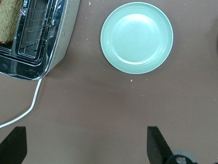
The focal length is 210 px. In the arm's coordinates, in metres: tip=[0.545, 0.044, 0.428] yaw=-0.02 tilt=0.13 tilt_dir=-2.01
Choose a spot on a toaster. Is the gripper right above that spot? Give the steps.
Toaster: at (30, 13)
Where the gripper would land: (104, 44)
Offset right in the picture ≈ -0.146 m
Offset up in the picture ≈ 0.089 m
Picture right, in the arm's axes = (cos(yaw), sin(yaw)) = (cos(-0.02), sin(-0.02)) = (1.000, -0.020)
Picture up, in the arm's axes = (-sin(yaw), cos(yaw)) = (0.020, 1.000)
Move = offset right · picture right + offset up · picture up = -0.146 · (1.000, -0.020) + 0.089 · (0.020, 1.000) = (-0.144, 0.092) m
New position = tip + move = (0.545, 0.044) + (-0.144, 0.092) = (0.401, 0.136) m
Length of the move = √((-0.144)² + 0.092²) = 0.171 m
Lined up (within 0.02 m)? 0.171 ≥ 0.02, so no
